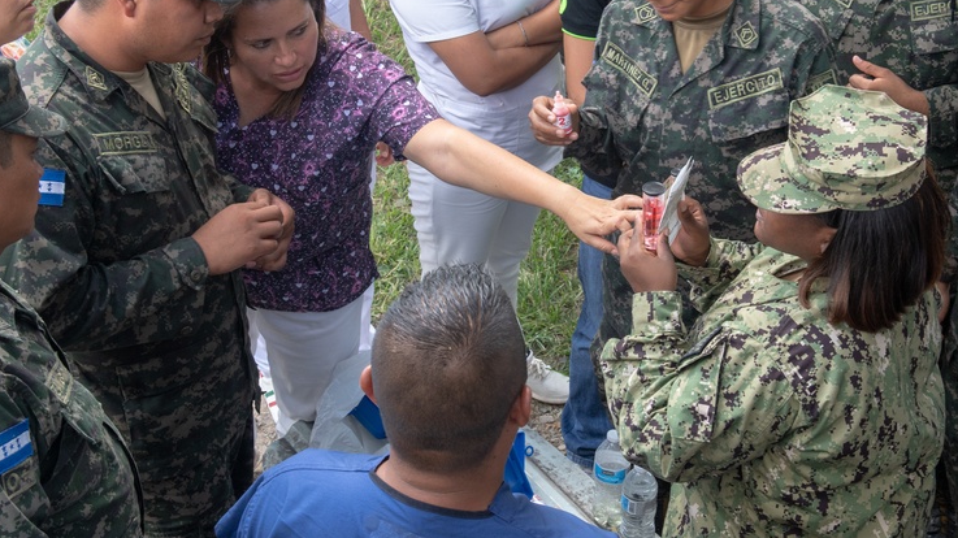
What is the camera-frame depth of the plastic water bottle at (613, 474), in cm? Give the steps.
Opposite edges: (617, 431), (599, 525)
Actual span across the view ≈ 33.9 cm
Span in pixels = √((617 - 599)² + (525 - 431)²) = 96 px
Focal length ≈ 1150 px
Distance = focal length · actual span / span in pixels = 1150 · 33.9 / 96 = 406.1 cm
